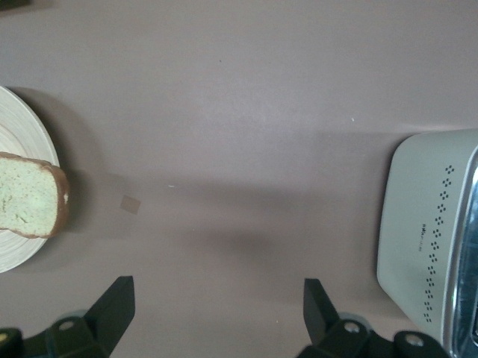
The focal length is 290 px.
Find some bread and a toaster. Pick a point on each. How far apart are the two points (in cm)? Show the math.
Bread: pixel (30, 195), depth ~ 41.5 cm
Toaster: pixel (426, 231), depth ~ 31.5 cm
Offset across the image ~ 51.0 cm
Depth offset = 41.5 - 31.5 = 10.0 cm
Distance = sqrt(offset across the image**2 + depth offset**2) = sqrt(51.0**2 + 10.0**2) = 52.0 cm
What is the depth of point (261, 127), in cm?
43.5
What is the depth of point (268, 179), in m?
0.443
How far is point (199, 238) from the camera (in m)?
0.458
